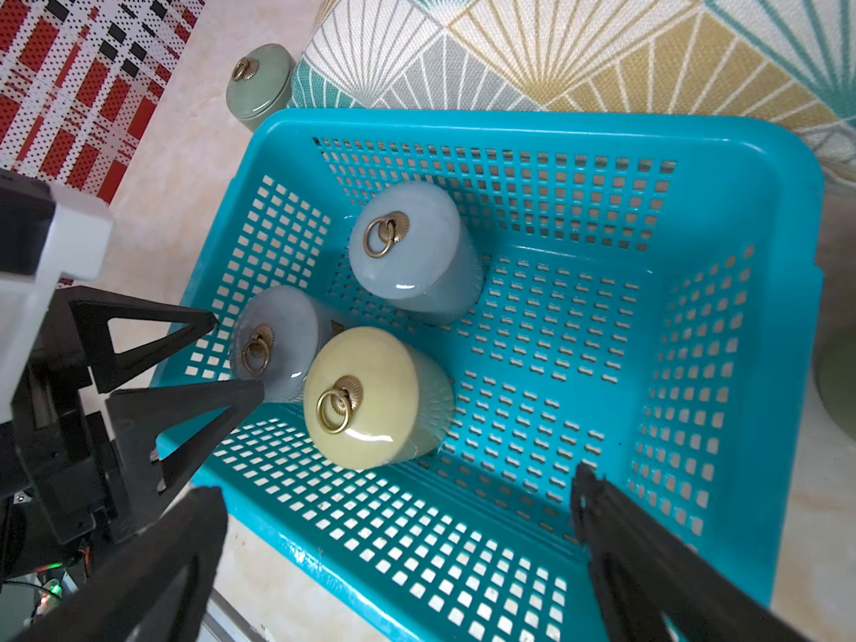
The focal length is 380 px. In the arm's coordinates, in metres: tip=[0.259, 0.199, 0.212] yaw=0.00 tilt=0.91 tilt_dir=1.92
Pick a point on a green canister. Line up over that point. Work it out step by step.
Green canister: at (259, 88)
Going straight down, the gripper lands at: (510, 480)
Gap right in the picture ≈ -0.188 m
Gap up in the picture ≈ 0.320 m
Picture right, in the arm's axes = (cos(yaw), sin(yaw)) = (cos(0.00), sin(0.00)) = (1.000, 0.000)
Picture up, in the arm's axes = (-sin(yaw), cos(yaw)) = (0.000, 1.000)
Move = gap right × picture right + gap up × picture up = -0.188 × (1.000, 0.000) + 0.320 × (0.000, 1.000) = (-0.188, 0.320) m
Target = tip + move = (0.259, 0.199) + (-0.188, 0.320) = (0.071, 0.519) m
Length of the move = √((-0.188)² + 0.320²) = 0.371 m
Lined up before the move (within 0.02 m)? 0.371 ≥ 0.02, so no
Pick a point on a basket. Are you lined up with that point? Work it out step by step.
Basket: at (625, 356)
Going straight down, the gripper lands at: (510, 480)
Gap right in the picture ≈ 0.084 m
Gap up in the picture ≈ 0.074 m
Picture right, in the arm's axes = (cos(yaw), sin(yaw)) = (cos(0.00), sin(0.00)) = (1.000, 0.000)
Picture up, in the arm's axes = (-sin(yaw), cos(yaw)) = (0.000, 1.000)
Move = gap right × picture right + gap up × picture up = 0.084 × (1.000, 0.000) + 0.074 × (0.000, 1.000) = (0.084, 0.074) m
Target = tip + move = (0.259, 0.199) + (0.084, 0.074) = (0.343, 0.273) m
Length of the move = √(0.084² + 0.074²) = 0.112 m
Lined up (within 0.02 m)? 0.112 ≥ 0.02, so no
